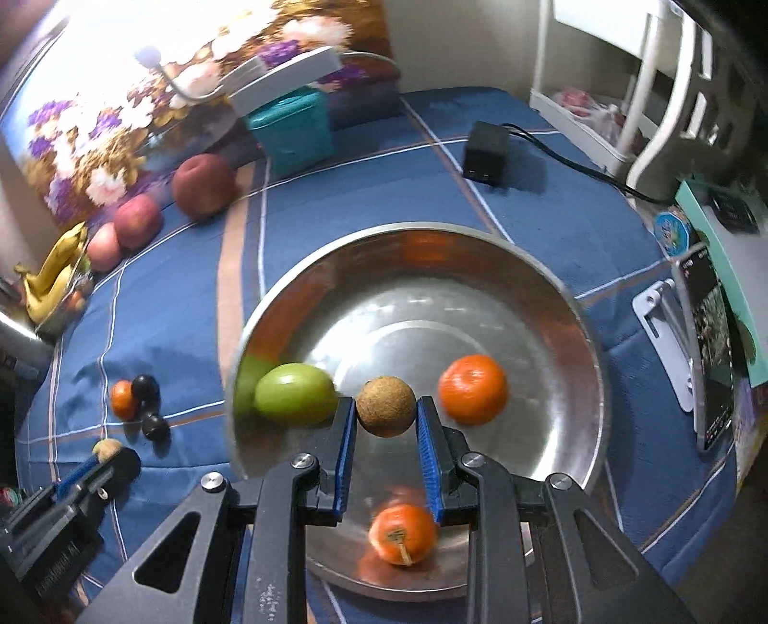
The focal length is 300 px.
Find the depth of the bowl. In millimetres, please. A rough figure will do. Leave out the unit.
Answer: 161
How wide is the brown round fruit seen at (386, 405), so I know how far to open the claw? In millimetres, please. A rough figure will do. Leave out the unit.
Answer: 24
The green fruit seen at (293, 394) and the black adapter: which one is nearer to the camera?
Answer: green fruit
